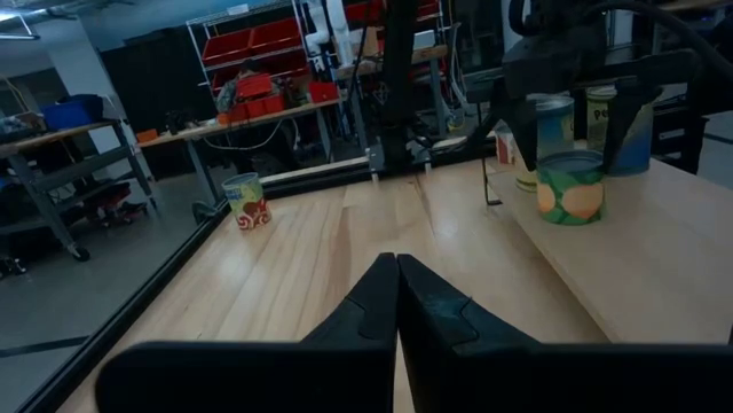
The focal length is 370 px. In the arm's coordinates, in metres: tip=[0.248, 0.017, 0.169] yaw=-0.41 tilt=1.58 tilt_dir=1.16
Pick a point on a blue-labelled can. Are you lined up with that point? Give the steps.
Blue-labelled can: pixel (556, 107)
Spot straight below the gripper: below the image
Gap right in the image ≈ 0.199 m
Gap up in the image ≈ 0.332 m
Image right, in the arm's axes = (cos(yaw), sin(yaw)) = (cos(-0.41), sin(-0.41)) = (0.917, -0.399)
Image up, in the arm's axes = (-sin(yaw), cos(yaw)) = (0.399, 0.917)
Move = gap right * image right + gap up * image up = 0.199 * (0.917, -0.399) + 0.332 * (0.399, 0.917) = (0.315, 0.225) m
New position = tip + move = (0.248, 0.017) + (0.315, 0.225) = (0.563, 0.242) m
Distance to move = sqrt(0.315^2 + 0.225^2) = 0.387 m
Lined up (within 0.02 m)? 0.387 >= 0.02, so no
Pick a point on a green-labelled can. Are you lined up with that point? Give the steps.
Green-labelled can: pixel (570, 195)
Spot straight below the gripper: below the image
Gap right in the image ≈ 0.169 m
Gap up in the image ≈ 0.244 m
Image right, in the arm's axes = (cos(yaw), sin(yaw)) = (cos(-0.41), sin(-0.41)) = (0.917, -0.399)
Image up, in the arm's axes = (-sin(yaw), cos(yaw)) = (0.399, 0.917)
Move = gap right * image right + gap up * image up = 0.169 * (0.917, -0.399) + 0.244 * (0.399, 0.917) = (0.252, 0.156) m
New position = tip + move = (0.248, 0.017) + (0.252, 0.156) = (0.500, 0.173) m
Distance to move = sqrt(0.252^2 + 0.156^2) = 0.296 m
Lined up (within 0.02 m)? 0.296 >= 0.02, so no
